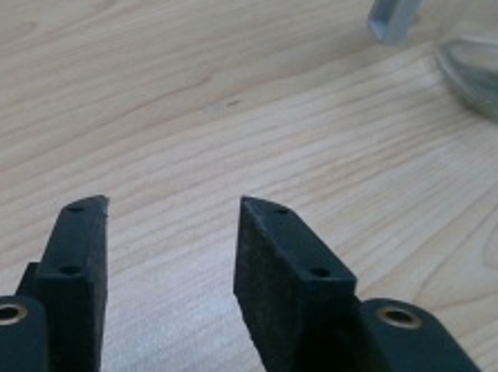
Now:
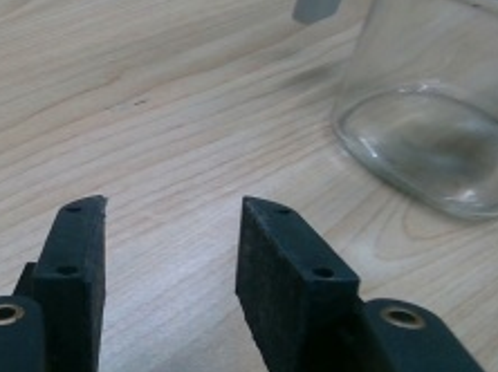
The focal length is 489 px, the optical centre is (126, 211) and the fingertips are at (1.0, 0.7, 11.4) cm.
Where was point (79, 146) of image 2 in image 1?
[175, 144]
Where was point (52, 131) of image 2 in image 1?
[148, 128]
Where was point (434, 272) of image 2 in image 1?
out of view
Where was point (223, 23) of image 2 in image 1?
[310, 27]
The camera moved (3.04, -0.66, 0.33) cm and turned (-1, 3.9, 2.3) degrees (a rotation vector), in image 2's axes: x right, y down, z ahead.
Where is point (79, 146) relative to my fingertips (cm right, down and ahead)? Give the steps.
Same point in image 1: (175, 144)
Lens distortion: small
Corrected for the turn = (175, 144) rotated by (1, -3.9, -2.3) degrees = (139, 134)
Shift in x = 139 - 79 = 60 px
Pixels from centre = 139 - 126 = 13 px
Depth = (focal length * move right - pixels from centre * move ahead) / shift = (489 * 3.04 - 13 * 0.33) / 60 = (1486.56 - 4.29) / 60 = 1482.27 / 60 = 24.7 cm
Right of the camera = (x - centre x) * depth / focal length = (79 - 126) * 24.7 / 489 = -2.4 cm
Down from the camera = (y - centre y) * depth / focal length = (146 - 211) * 24.7 / 489 = -3.3 cm
Offset = (right, down, depth) - fingertips = (-2.4, -3.3, 24.7) - (1.0, 0.7, 11.4) = (-3.4, -4.0, 13.3) cm
Between the fingers? no
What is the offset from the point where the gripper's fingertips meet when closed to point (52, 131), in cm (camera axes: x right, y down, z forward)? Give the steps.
Same point in image 1: (148, 128)
Lens distortion: small
Corrected for the turn = (148, 128) rotated by (1, -3.9, -2.3) degrees = (111, 119)
Shift in x = 111 - 52 = 59 px
Pixels from centre = 111 - 126 = -15 px
Depth = (focal length * move right - pixels from centre * move ahead) / shift = (489 * 3.04 - (-15) * 0.33) / 59 = (1486.56 - (-4.95)) / 59 = 1491.51 / 59 = 25.3 cm
Right of the camera = (x - centre x) * depth / focal length = (52 - 126) * 25.3 / 489 = -3.8 cm
Down from the camera = (y - centre y) * depth / focal length = (131 - 211) * 25.3 / 489 = -4.1 cm
Offset = (right, down, depth) - fingertips = (-3.8, -4.1, 25.3) - (1.0, 0.7, 11.4) = (-4.8, -4.8, 13.9) cm
Between the fingers? no
